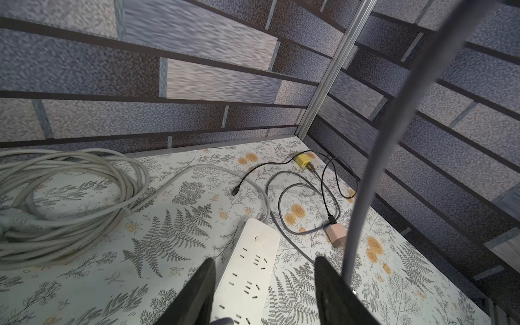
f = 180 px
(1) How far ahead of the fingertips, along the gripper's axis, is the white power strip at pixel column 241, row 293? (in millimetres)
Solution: Roughly 93 mm.
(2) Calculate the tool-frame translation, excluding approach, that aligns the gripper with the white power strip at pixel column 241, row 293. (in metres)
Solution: Shift 0.031 m left and 0.192 m down.
